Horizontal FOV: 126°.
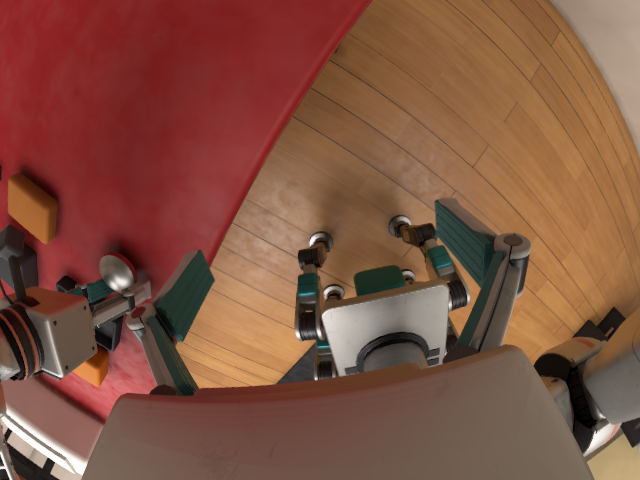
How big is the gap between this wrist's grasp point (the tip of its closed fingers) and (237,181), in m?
0.160

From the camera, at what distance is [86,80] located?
0.227 meters

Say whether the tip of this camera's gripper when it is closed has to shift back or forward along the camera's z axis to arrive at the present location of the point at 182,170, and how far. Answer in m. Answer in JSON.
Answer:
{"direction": "forward", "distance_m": 0.112}

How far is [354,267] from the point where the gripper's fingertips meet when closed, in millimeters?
1077

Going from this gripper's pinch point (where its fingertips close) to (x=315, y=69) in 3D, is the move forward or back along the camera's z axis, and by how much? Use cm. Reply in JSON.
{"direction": "forward", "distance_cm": 7.3}

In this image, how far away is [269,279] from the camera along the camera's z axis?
4.120 feet

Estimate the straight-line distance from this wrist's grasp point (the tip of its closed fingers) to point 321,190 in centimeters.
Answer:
92.7

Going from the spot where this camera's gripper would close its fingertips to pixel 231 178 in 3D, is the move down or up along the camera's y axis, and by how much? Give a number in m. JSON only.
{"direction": "up", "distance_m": 0.066}

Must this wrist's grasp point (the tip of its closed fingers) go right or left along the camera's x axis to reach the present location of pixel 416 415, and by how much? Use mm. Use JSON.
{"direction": "right", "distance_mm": 17}

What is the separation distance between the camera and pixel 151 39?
21.7cm

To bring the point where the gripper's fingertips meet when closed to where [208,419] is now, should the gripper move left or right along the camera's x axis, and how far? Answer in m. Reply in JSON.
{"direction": "left", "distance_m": 0.021}

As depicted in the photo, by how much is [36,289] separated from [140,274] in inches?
6.13

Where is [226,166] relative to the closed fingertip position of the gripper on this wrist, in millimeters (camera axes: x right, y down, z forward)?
(-96, -77, 112)

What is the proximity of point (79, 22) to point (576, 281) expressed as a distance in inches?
89.85

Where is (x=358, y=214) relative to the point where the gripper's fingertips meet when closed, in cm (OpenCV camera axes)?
(15.1, -10.1, 95.2)

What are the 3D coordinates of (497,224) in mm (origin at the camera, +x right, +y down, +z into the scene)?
(803, -70, 1148)

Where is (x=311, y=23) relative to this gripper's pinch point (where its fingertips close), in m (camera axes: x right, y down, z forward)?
(-0.007, -0.206, 0.049)

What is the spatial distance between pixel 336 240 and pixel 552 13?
1.454 metres

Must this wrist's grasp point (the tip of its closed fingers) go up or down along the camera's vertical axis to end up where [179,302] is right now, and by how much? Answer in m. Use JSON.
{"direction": "down", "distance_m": 0.031}

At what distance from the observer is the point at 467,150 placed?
3.297 ft
